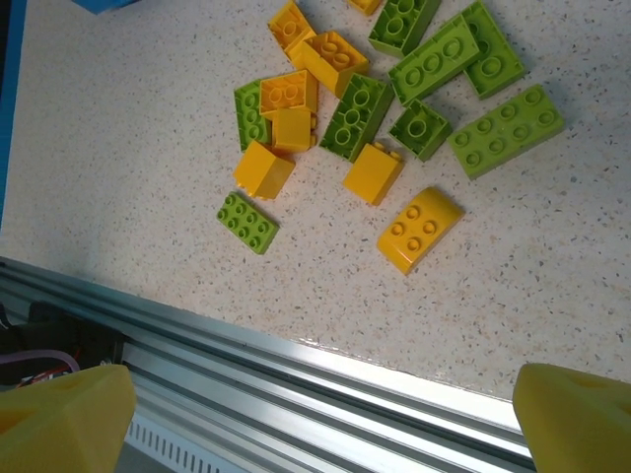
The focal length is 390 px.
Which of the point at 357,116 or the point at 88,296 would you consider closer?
the point at 357,116

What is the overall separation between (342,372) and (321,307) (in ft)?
0.184

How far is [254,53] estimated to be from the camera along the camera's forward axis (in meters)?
0.379

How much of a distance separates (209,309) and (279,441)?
0.141 m

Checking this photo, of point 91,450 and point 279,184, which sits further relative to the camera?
point 279,184

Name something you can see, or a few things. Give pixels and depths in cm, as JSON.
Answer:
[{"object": "aluminium rail", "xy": [296, 384], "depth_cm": 34.4}]

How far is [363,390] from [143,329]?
0.270 metres

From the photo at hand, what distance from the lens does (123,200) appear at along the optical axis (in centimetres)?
46.6

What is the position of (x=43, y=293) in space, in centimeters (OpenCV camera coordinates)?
(-38.9, 7.5, 54.5)

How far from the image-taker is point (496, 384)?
26.2cm

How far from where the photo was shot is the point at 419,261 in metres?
0.287

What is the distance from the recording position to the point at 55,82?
0.556 meters

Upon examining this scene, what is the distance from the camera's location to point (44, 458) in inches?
2.58

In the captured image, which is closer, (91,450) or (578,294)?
(91,450)

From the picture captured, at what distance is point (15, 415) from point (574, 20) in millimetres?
338

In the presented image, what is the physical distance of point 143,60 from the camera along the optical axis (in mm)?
462

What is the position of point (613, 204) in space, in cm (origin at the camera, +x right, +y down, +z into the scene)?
(18.3, -2.2, 23.6)

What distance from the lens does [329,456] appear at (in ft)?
1.046
